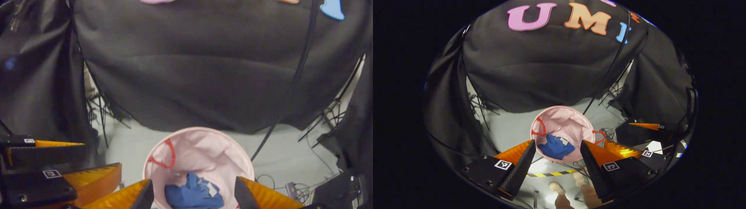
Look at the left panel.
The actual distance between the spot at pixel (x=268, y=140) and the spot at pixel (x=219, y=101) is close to 40.3 cm.
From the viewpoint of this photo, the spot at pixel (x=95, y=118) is 107.4 cm away.
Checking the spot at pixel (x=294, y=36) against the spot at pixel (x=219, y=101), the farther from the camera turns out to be the spot at pixel (x=219, y=101).
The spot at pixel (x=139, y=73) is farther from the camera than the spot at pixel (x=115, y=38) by 9.9 cm.
